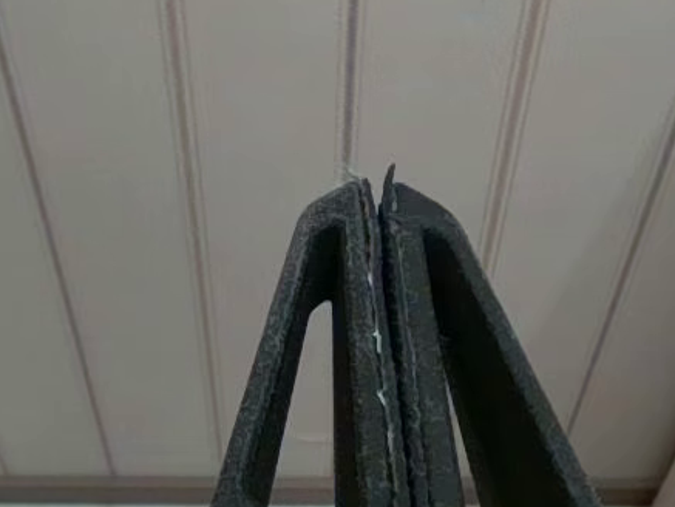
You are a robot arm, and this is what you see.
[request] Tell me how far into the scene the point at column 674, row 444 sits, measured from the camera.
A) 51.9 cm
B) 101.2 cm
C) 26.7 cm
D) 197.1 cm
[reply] B) 101.2 cm
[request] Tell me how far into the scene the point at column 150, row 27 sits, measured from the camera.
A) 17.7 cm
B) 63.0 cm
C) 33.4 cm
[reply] B) 63.0 cm
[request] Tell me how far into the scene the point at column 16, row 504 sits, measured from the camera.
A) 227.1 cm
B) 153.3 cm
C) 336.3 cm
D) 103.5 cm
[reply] D) 103.5 cm
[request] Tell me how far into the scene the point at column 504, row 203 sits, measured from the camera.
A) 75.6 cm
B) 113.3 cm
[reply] A) 75.6 cm
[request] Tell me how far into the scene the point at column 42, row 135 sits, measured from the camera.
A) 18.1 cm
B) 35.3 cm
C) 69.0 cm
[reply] C) 69.0 cm
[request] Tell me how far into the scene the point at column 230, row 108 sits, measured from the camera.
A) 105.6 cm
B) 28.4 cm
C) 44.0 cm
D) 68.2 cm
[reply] D) 68.2 cm
